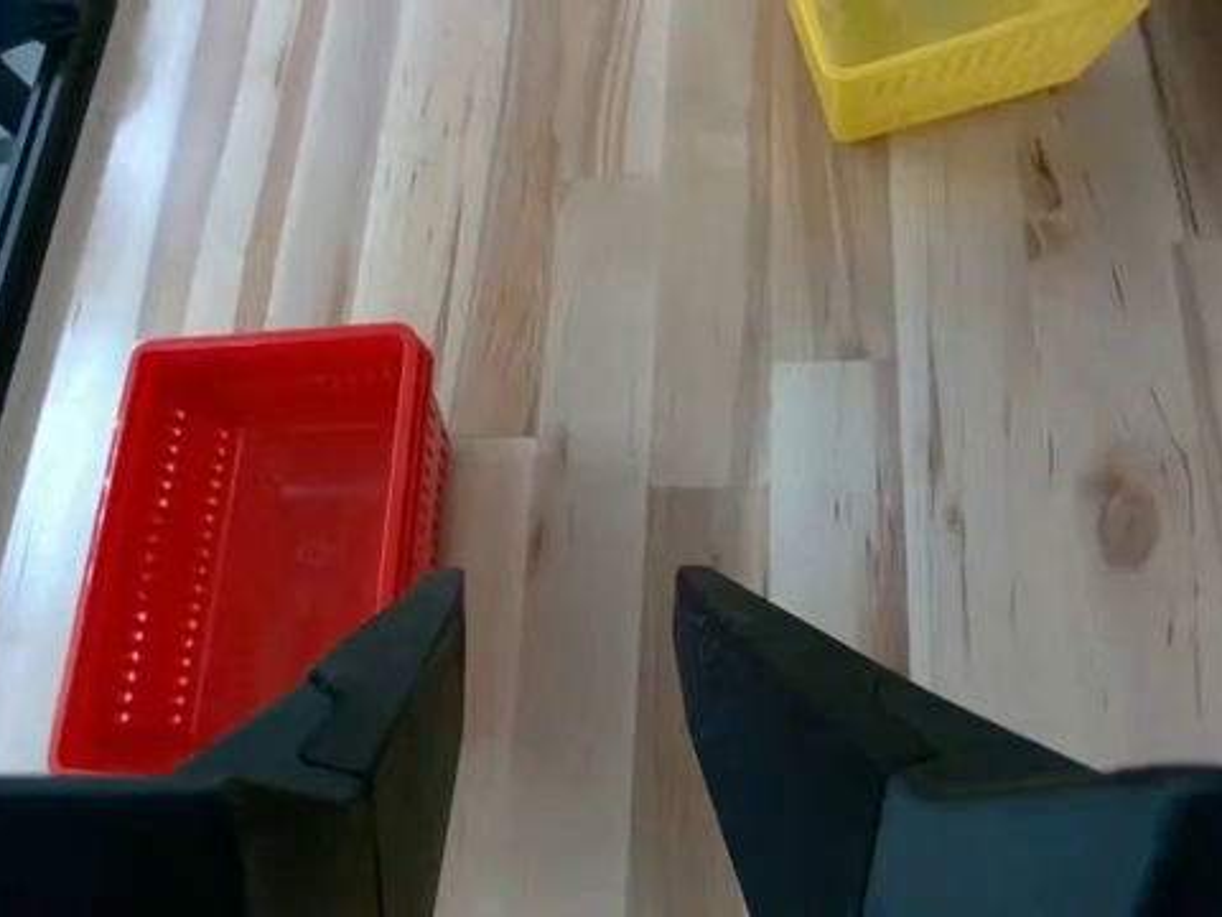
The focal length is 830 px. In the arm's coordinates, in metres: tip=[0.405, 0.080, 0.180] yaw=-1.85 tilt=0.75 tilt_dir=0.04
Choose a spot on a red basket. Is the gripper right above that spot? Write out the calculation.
Red basket: at (258, 533)
Where the gripper would land: (697, 707)
Error right in the image ~ -0.167 m
Error up in the image ~ 0.072 m
Image right, in the arm's axes = (cos(yaw), sin(yaw)) = (cos(-1.85), sin(-1.85)) = (-0.276, -0.961)
Image up, in the arm's axes = (-sin(yaw), cos(yaw)) = (0.961, -0.276)
Move = error right * image right + error up * image up = -0.167 * (-0.276, -0.961) + 0.072 * (0.961, -0.276) = (0.115, 0.141) m
New position = tip + move = (0.405, 0.080) + (0.115, 0.141) = (0.520, 0.221) m
Length of the move = sqrt(0.115**2 + 0.141**2) = 0.182 m
Lined up (within 0.02 m)? 0.182 >= 0.02, so no
